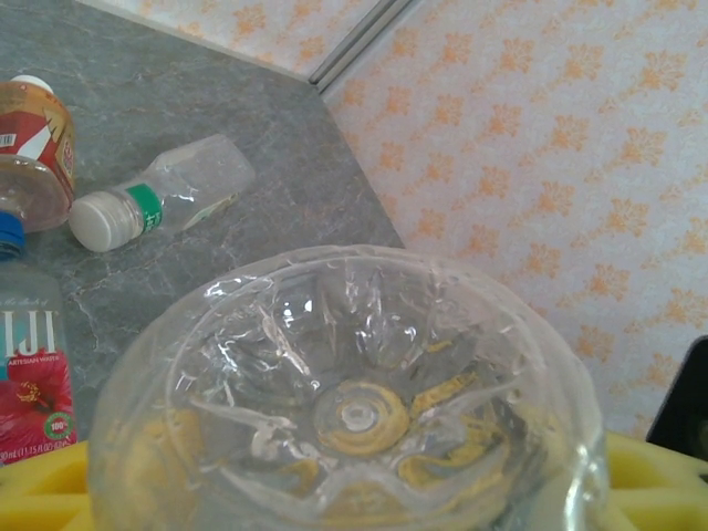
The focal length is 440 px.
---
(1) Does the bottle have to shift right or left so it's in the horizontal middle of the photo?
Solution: right
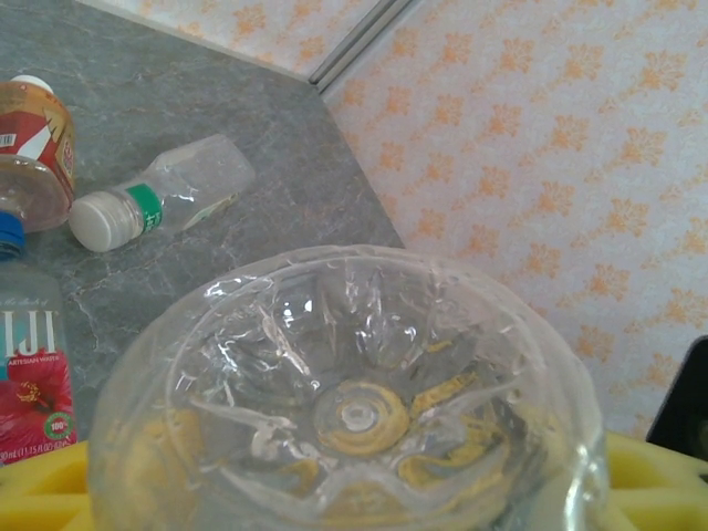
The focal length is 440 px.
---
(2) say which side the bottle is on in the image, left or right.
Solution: left
